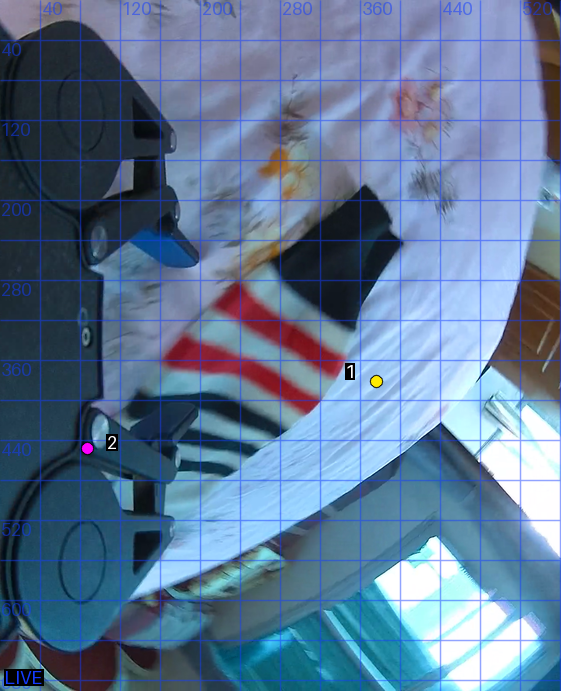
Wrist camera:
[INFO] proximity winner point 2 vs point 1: point 2
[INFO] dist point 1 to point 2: 28 centimeters
